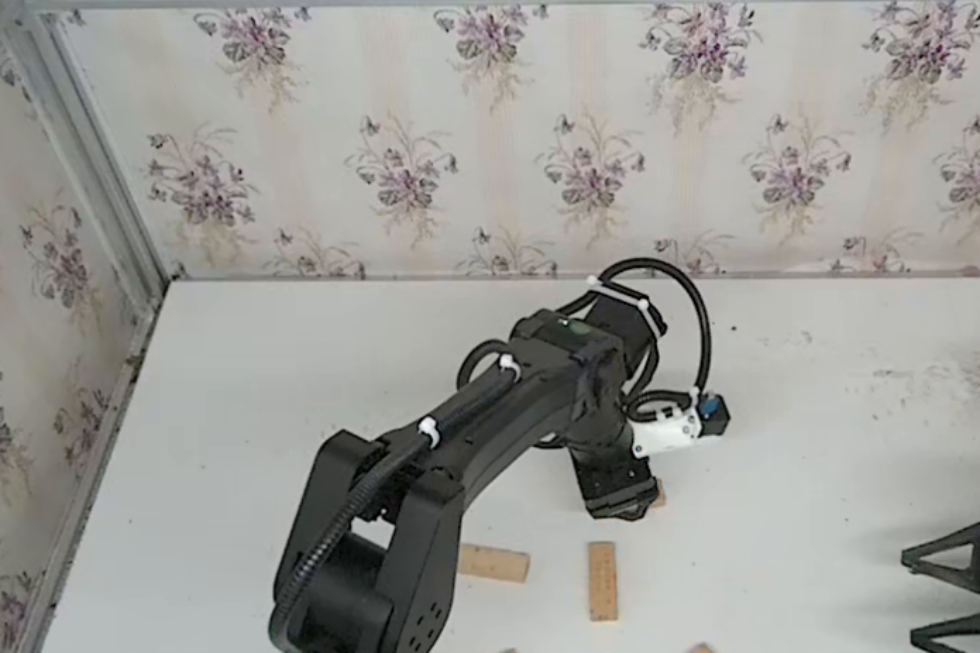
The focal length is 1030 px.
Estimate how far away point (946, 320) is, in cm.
122.2
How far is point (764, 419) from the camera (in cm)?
110.1
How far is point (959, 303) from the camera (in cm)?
123.3
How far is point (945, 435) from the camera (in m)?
1.104
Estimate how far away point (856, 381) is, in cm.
113.7
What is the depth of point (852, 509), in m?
1.029
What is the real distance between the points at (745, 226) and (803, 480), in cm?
33.4
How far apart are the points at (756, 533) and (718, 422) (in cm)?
13.4
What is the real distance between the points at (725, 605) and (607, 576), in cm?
11.4
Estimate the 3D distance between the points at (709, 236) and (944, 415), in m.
0.342
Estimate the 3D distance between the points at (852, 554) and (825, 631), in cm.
9.1
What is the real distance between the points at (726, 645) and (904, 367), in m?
0.402
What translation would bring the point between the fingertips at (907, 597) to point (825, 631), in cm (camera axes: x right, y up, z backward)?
-4.6, -5.3, -10.3
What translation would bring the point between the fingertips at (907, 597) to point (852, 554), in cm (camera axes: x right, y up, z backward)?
-0.9, 0.7, -16.0
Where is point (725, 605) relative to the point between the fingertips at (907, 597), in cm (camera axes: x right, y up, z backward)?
-13.9, -2.9, -10.1
